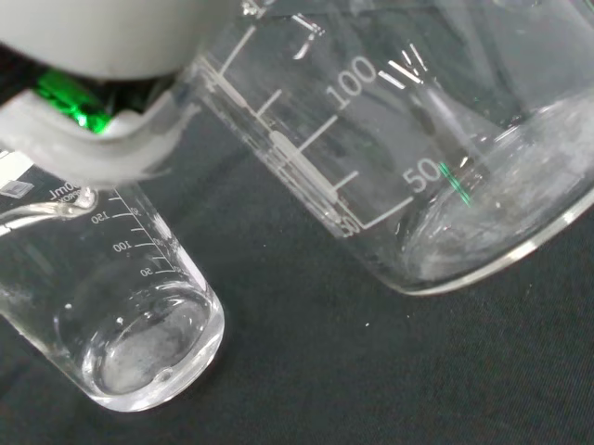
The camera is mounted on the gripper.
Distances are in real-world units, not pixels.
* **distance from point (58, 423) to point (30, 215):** 3.9 in
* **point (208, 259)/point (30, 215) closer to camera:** Point (30, 215)
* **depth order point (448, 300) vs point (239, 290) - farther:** Point (239, 290)
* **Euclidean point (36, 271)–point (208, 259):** 4.1 in
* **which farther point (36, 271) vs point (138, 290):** Point (138, 290)
